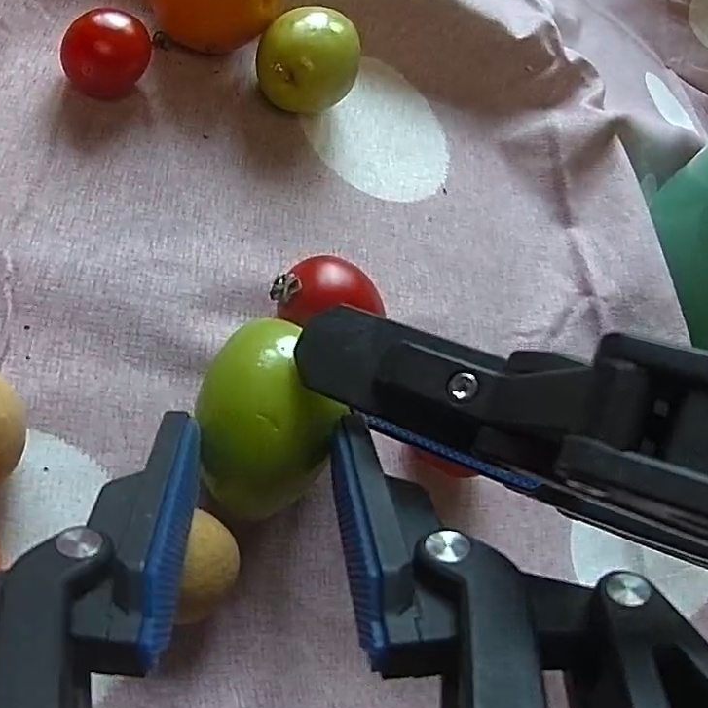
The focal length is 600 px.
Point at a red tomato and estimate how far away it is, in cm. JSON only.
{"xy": [331, 289], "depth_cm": 14.5}
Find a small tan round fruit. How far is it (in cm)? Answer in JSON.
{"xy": [209, 567], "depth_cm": 10.5}
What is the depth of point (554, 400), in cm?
7.1
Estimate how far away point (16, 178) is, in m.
0.15
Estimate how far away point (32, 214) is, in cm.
14.5
